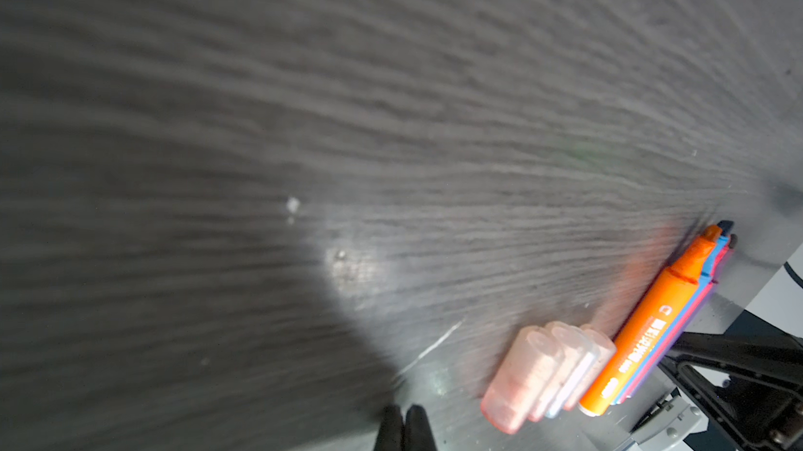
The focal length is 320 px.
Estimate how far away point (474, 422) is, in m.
0.137
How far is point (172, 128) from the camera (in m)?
0.037
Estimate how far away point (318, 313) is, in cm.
6.2
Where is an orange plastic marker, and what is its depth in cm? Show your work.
Pixel: (665, 300)
Edge pixels: (585, 413), (718, 226)
Size in pixels = √((718 - 585)² + (413 - 226)²) = 229 px
Real size ≈ 12.0 cm
Depth = focal length · real size / size in pixels = 320 · 12.0 / 229 = 16.8 cm
